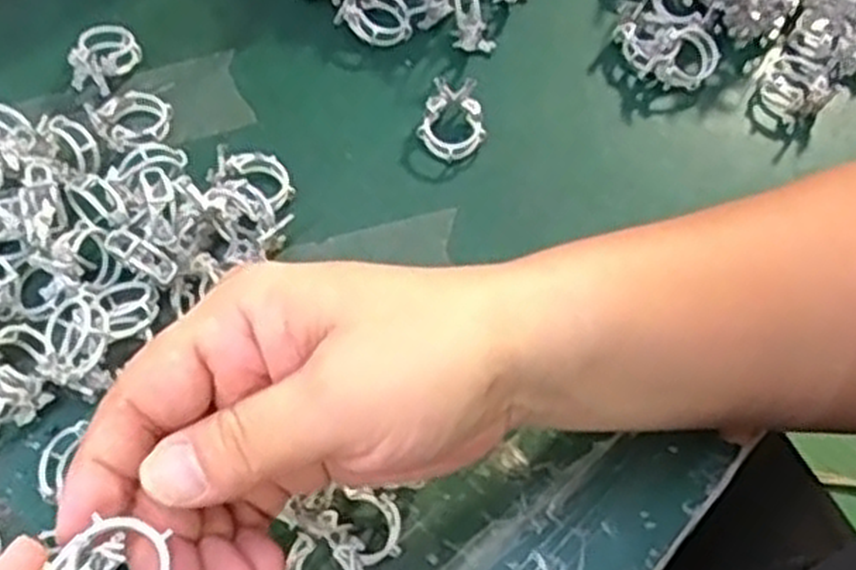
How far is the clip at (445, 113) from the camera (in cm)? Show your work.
Endpoints: (443, 78), (443, 162)
Actual size ≈ 3.5 cm
Apparent size = 162 - 78 = 84 px
Focal length ≈ 920 px
Depth = focal length × actual size / apparent size = 920 × 3.5 / 84 = 38.3 cm
